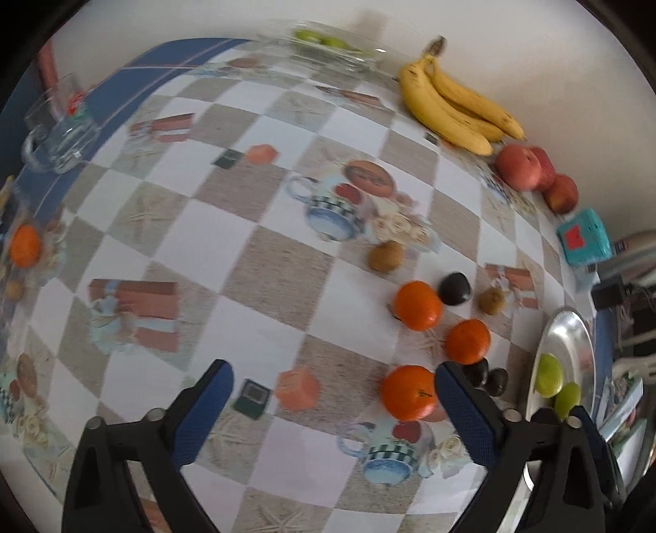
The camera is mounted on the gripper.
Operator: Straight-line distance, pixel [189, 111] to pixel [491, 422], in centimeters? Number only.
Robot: 35.4
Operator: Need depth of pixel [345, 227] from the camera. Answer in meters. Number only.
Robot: 0.199
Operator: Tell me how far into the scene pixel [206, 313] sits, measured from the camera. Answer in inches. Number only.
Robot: 6.2
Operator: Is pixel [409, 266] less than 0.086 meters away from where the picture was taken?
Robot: No.
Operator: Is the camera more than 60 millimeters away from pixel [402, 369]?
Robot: Yes.
